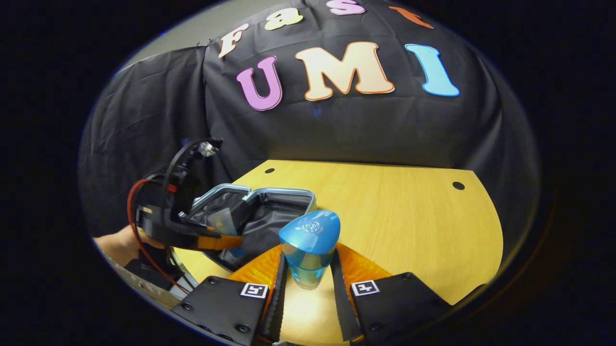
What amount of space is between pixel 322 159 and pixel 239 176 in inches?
26.06

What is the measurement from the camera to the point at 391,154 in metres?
0.601

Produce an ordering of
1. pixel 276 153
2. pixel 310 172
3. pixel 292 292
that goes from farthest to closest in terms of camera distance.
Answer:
pixel 276 153, pixel 310 172, pixel 292 292

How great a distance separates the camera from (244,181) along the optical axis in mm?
746

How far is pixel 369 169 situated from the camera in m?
0.628

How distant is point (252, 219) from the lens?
45.3cm

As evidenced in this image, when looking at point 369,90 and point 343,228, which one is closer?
point 343,228

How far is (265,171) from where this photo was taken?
806 millimetres

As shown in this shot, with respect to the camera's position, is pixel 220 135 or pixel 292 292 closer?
pixel 292 292

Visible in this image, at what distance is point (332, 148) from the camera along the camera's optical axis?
705 mm

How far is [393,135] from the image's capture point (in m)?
0.546

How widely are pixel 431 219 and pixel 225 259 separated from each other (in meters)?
0.569

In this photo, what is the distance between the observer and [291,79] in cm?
56.5

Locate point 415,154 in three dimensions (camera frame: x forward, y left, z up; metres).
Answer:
(0.548, -0.465, 0.111)

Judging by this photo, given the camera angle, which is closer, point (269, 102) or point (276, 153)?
point (269, 102)

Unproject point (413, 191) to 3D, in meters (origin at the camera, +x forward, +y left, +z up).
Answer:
(0.438, -0.358, -0.056)

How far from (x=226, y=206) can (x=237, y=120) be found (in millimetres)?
633

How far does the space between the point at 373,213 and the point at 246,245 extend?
1.213 feet

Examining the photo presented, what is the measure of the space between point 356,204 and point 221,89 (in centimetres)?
107.3

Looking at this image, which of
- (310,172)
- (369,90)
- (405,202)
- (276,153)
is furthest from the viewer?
(276,153)

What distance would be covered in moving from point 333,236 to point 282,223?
0.355 meters

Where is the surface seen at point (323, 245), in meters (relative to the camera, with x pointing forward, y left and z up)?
(0.087, -0.009, -0.048)

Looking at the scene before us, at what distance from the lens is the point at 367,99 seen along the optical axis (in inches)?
19.91
